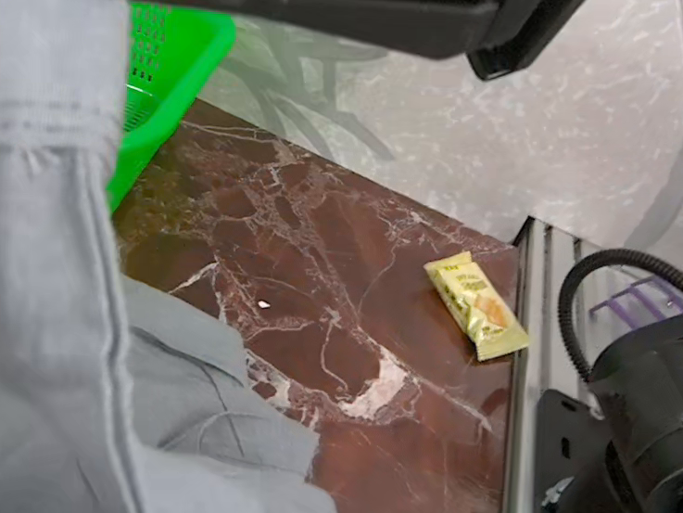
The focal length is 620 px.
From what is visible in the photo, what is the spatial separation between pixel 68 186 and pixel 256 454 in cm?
26.7

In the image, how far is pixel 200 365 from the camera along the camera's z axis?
369mm

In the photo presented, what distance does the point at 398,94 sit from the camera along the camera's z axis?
23.24 inches

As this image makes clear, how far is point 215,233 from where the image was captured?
1.523 ft

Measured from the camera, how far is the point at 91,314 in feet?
0.320

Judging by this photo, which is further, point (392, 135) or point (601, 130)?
point (392, 135)

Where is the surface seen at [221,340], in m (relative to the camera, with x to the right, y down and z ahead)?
(-0.074, 0.047, 0.388)

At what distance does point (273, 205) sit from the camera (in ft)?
1.670

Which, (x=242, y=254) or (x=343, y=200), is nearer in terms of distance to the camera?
(x=242, y=254)

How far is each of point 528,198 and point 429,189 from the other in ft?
0.316

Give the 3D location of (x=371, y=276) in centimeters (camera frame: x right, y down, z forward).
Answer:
(2.2, 1.3, 48.6)

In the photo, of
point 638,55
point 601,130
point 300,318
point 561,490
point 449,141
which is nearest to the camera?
point 561,490

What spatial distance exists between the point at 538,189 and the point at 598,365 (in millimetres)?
312

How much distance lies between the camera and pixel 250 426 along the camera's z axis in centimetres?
34.9

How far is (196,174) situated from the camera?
505 millimetres

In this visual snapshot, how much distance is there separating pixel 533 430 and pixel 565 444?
2.1 centimetres

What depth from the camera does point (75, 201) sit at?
9.6cm

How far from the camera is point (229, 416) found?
13.87 inches

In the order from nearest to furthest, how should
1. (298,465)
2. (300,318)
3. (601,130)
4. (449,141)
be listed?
(298,465) → (300,318) → (601,130) → (449,141)

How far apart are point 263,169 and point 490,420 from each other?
265 mm

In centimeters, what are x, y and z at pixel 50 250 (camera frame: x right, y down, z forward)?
(-4.5, -0.1, 9.5)

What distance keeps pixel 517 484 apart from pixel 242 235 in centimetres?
24.5

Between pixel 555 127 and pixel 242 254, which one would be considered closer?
pixel 242 254
